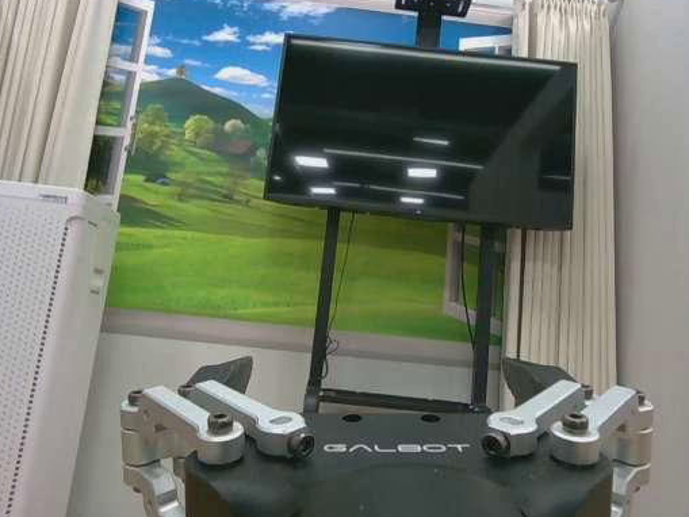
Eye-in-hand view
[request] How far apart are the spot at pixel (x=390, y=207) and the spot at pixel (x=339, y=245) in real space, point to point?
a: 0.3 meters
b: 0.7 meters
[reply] a
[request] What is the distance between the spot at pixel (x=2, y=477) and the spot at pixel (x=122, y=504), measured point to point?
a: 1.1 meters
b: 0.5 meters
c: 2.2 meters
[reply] b
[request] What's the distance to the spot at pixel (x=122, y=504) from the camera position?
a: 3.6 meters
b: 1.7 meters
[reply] b
